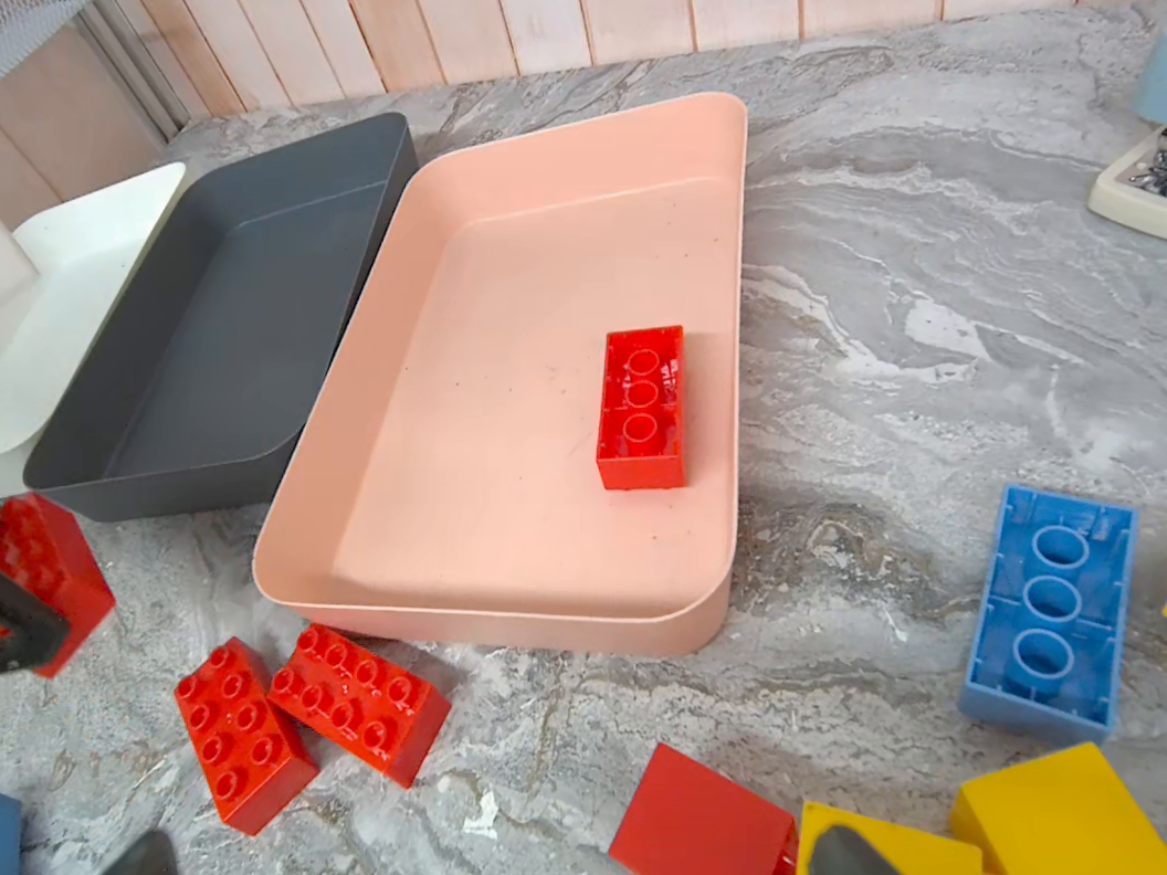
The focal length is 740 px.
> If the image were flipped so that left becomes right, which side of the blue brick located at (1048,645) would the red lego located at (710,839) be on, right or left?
right
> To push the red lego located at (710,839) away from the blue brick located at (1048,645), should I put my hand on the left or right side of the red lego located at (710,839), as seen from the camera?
right
